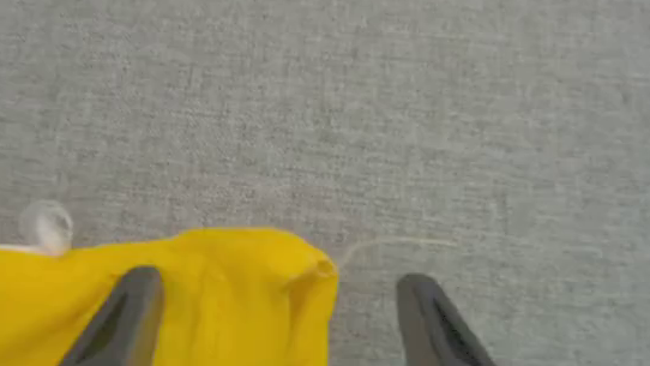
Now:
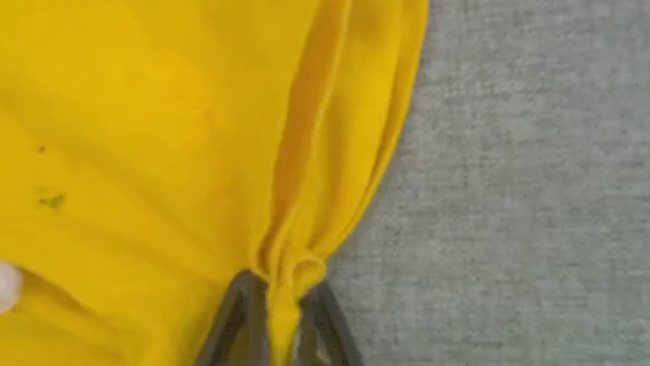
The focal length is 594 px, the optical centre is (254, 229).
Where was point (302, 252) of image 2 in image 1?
moved
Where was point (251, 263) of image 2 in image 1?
moved
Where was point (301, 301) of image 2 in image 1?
moved
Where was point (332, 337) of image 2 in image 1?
on the gripper
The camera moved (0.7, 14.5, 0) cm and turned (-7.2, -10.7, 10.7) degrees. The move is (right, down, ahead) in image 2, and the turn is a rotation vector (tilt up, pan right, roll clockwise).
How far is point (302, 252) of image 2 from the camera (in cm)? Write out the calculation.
Same point in image 1: it moved, so can't triangulate
Depth: about 9.4 cm
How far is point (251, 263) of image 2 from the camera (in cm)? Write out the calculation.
Same point in image 1: it moved, so can't triangulate
Depth: about 9.6 cm
